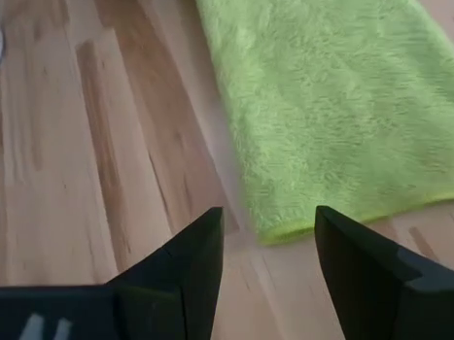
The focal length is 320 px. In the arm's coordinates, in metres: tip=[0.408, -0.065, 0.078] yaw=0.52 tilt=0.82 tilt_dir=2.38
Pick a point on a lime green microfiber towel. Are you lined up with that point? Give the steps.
Lime green microfiber towel: pixel (374, 135)
Spot straight below the gripper: (302, 254)
Offset right in the image ≈ 0.050 m
Offset up in the image ≈ 0.072 m
Image right, in the arm's axes = (cos(yaw), sin(yaw)) = (cos(0.52), sin(0.52)) = (0.868, 0.497)
Image up, in the arm's axes = (-sin(yaw), cos(yaw)) = (-0.497, 0.868)
Move = offset right · image right + offset up · image up = 0.050 · (0.868, 0.497) + 0.072 · (-0.497, 0.868) = (0.008, 0.087) m
Target = tip + move = (0.408, -0.065) + (0.008, 0.087) = (0.416, 0.022) m
Length of the move = √(0.008² + 0.087²) = 0.087 m
Lined up (within 0.02 m)? 0.087 ≥ 0.02, so no
